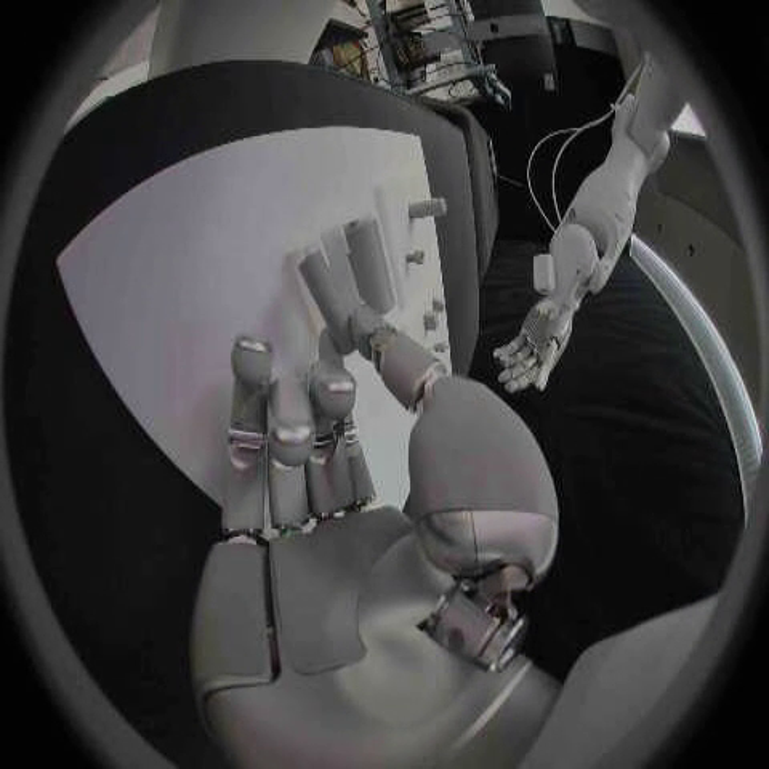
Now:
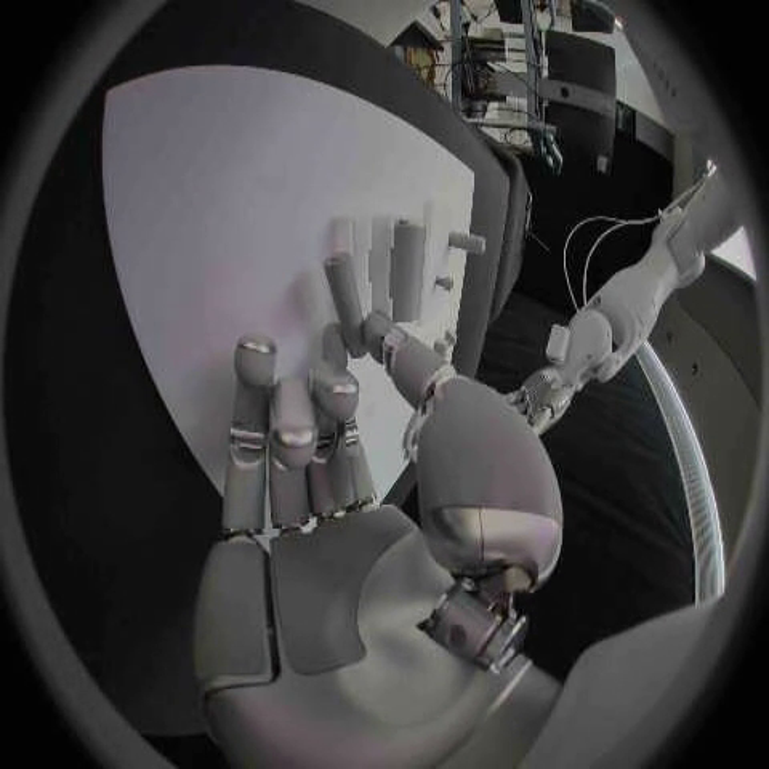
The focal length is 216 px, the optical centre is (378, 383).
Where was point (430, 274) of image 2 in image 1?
[400, 255]
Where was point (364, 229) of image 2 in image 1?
[320, 242]
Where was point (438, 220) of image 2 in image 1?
[392, 201]
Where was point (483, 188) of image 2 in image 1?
[437, 151]
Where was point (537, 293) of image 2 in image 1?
[520, 231]
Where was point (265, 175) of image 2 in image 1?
[215, 236]
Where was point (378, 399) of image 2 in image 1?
[379, 392]
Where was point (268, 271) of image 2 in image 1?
[240, 318]
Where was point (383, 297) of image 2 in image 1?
[356, 298]
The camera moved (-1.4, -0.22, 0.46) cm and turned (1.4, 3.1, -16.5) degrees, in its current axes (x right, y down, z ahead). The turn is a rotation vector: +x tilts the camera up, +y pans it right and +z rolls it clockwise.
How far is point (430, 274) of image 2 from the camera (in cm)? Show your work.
Same point in image 1: (400, 255)
Lens distortion: too large to triangulate
Depth by eye ≈ 20.9 cm
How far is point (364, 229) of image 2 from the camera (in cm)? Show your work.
Same point in image 1: (320, 242)
Lens distortion: too large to triangulate
Depth by eye ≈ 12.6 cm
